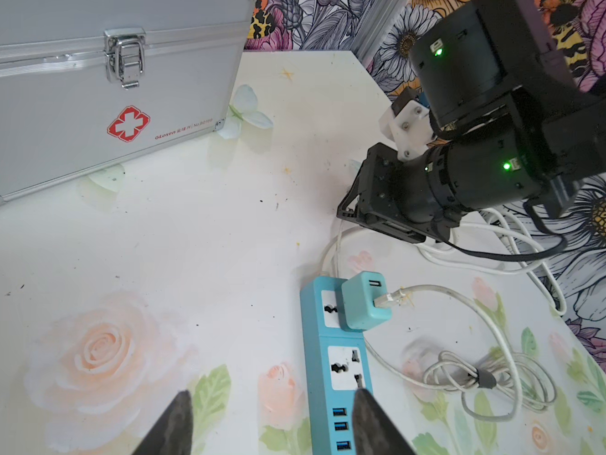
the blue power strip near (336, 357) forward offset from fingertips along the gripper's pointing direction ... 14 cm
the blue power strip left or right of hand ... right
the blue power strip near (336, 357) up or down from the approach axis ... down
